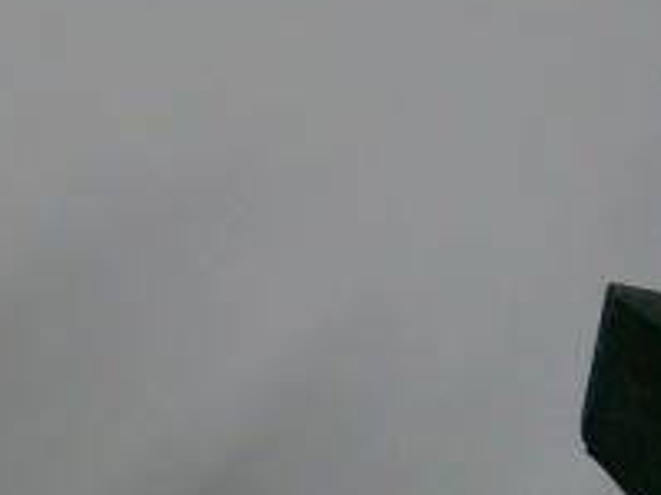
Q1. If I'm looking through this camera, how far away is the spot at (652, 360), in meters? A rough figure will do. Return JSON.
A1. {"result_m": 0.09}

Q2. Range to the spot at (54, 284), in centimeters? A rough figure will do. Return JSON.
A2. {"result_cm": 18}

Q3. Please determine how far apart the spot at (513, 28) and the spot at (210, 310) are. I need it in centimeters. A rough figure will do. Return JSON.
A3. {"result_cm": 16}

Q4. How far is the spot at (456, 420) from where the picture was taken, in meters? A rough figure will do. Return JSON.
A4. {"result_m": 0.17}

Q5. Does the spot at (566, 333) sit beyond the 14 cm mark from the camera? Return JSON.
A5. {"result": true}

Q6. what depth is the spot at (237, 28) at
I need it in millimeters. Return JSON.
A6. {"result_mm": 260}

